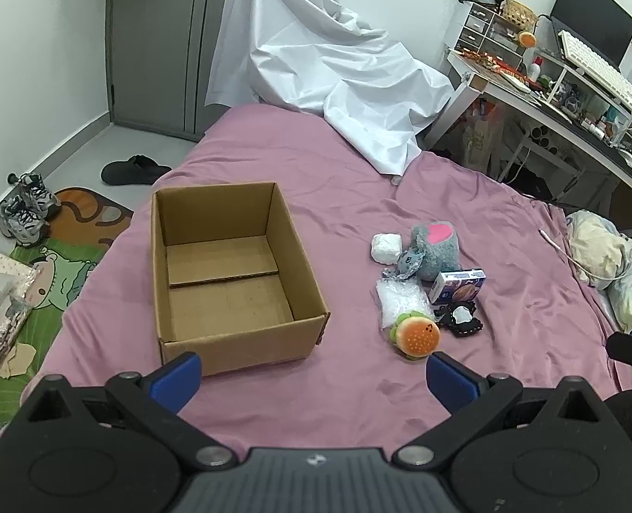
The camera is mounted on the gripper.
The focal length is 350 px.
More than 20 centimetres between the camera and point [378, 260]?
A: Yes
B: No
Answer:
A
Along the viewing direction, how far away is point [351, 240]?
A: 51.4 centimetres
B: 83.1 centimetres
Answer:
A
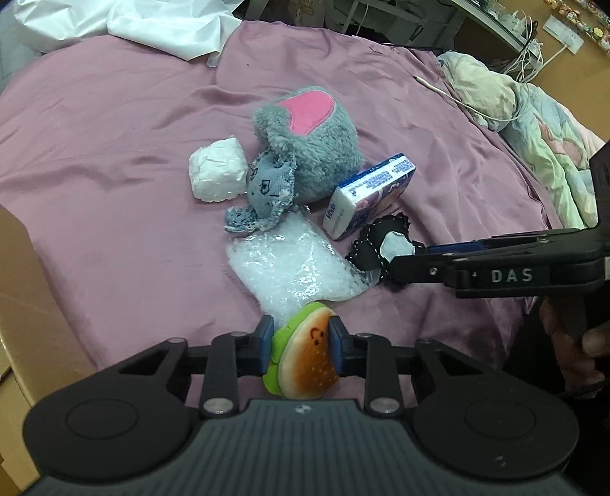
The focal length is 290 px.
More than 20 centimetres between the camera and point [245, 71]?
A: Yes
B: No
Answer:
A
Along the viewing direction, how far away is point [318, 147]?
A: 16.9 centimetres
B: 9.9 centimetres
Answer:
A
